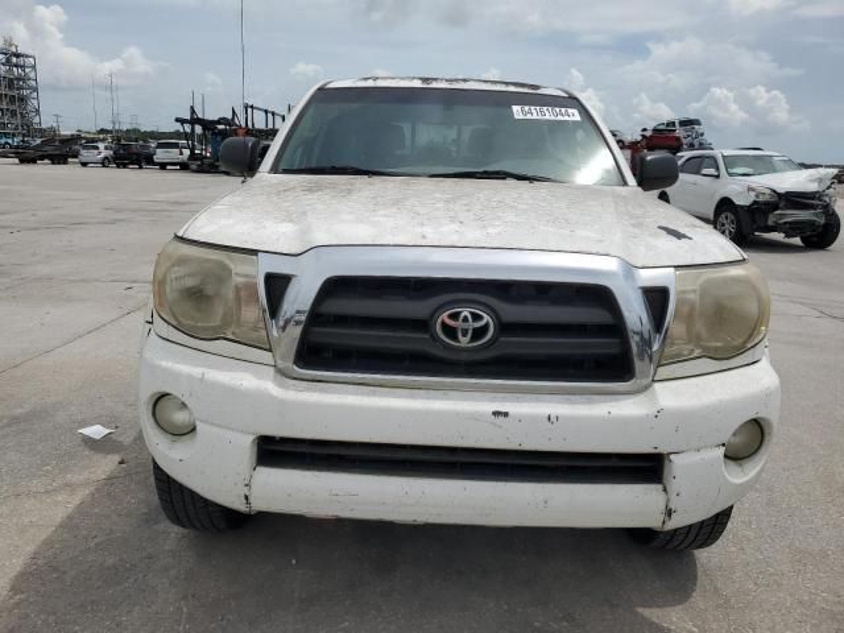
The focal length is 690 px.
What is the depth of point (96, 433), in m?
3.427
